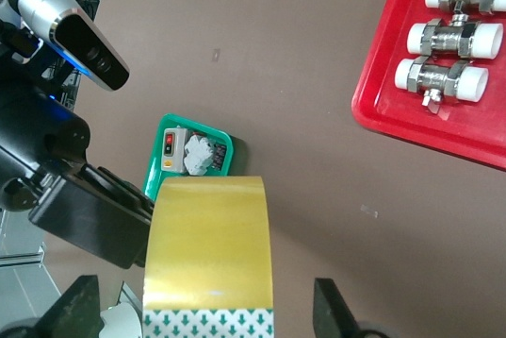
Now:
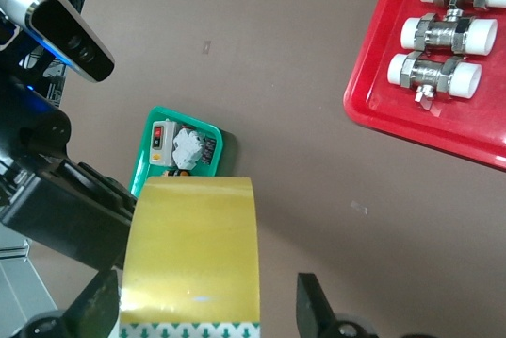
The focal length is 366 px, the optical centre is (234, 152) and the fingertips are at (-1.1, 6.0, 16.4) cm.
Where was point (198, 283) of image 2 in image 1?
[215, 273]
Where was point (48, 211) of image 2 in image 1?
[73, 211]
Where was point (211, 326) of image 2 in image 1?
[228, 312]
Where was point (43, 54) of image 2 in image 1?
[63, 65]
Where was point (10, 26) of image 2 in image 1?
[35, 41]
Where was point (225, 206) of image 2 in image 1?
[239, 203]
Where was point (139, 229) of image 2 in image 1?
[159, 225]
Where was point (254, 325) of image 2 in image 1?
[268, 311]
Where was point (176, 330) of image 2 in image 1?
[195, 316]
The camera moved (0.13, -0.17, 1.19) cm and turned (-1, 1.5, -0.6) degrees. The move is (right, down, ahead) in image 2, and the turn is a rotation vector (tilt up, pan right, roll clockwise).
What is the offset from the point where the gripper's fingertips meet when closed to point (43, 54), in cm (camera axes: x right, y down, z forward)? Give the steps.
Match in image 1: (63, 65)
Lens distortion: small
Corrected for the turn = (63, 65) rotated by (1, -1.5, 0.6) degrees = (51, 55)
Disparity in x = 51 - 43 = 8 px, too small to triangulate
Estimated depth ≈ 28.6 cm
Right of the camera = (x - centre x) × depth / focal length = (43 - 234) × 28.6 / 366 = -14.9 cm
Down from the camera = (y - centre y) × depth / focal length = (54 - 152) × 28.6 / 366 = -7.7 cm
Offset = (right, down, depth) - fingertips = (-14.9, -7.7, 28.6) - (-1.1, 6.0, 16.4) = (-13.8, -13.7, 12.2) cm
Would closing now pinch that exact spot? no
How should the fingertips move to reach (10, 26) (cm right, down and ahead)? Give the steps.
Match in image 1: (35, 41)
Lens distortion: small
Corrected for the turn = (35, 41) rotated by (1, -1.5, 0.6) degrees = (22, 30)
Disparity in x = 22 - 10 = 12 px
Pixels from centre = 22 - 234 = -212 px
Depth = (focal length × move right - pixels from centre × move ahead) / disparity = (366 × 0.13 - (-212) × 1.19) / 12 = (47.58 - (-252.28)) / 12 = 299.86 / 12 = 25.0 cm
Right of the camera ≈ -15.5 cm
Down from the camera ≈ -8.7 cm
Offset = (right, down, depth) - fingertips = (-15.5, -8.7, 25.0) - (-1.1, 6.0, 16.4) = (-14.4, -14.7, 8.6) cm
Would closing now pinch that exact spot? no
